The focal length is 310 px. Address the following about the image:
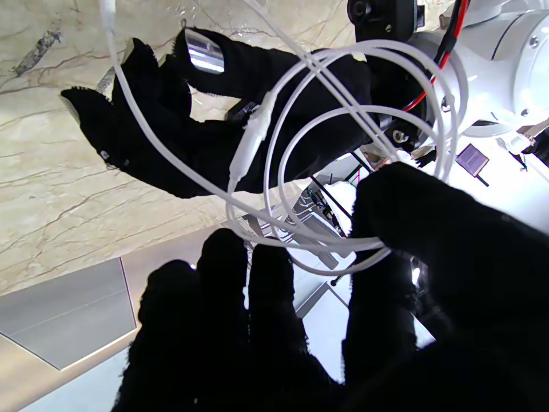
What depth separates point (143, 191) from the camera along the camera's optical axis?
43.2cm

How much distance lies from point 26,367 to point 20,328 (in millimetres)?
52

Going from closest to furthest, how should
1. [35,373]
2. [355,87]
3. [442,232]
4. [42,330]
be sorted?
[442,232], [355,87], [35,373], [42,330]

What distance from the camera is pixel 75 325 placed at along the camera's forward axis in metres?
0.472

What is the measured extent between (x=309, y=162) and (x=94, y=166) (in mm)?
261

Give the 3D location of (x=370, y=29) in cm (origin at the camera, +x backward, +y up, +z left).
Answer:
(-19.0, 11.0, -6.0)

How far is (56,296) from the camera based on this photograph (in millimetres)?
472

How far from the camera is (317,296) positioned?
95.4 centimetres

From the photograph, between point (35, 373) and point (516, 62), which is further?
point (35, 373)

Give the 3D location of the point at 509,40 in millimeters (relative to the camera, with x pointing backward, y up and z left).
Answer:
(-190, 106, -150)

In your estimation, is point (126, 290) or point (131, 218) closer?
point (131, 218)

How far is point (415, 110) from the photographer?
0.644ft

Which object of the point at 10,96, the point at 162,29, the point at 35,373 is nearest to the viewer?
the point at 10,96

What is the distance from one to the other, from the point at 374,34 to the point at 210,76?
121 mm

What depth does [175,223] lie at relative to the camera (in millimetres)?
581

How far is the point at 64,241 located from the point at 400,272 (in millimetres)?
422

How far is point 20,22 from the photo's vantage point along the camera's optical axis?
0.197 m

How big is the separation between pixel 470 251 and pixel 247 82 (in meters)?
0.112

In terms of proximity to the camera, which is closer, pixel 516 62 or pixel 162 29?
pixel 516 62

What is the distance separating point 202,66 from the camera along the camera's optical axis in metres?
0.123

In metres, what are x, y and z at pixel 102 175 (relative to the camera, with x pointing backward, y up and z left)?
(-0.354, 0.033, 0.190)

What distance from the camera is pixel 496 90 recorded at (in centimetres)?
19.6

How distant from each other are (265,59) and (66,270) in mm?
459
